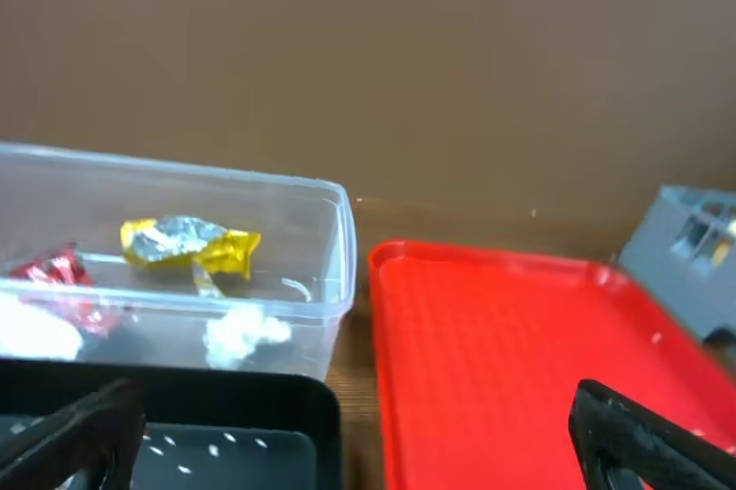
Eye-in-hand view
**Question:** Please tell me the depth of the red wrapper at (55, 270) as seen from the camera.
**Answer:** 335 millimetres.

**Question:** lateral offset of the red wrapper at (55, 270) from the gripper fingers?
**Answer:** Left: 233 millimetres.

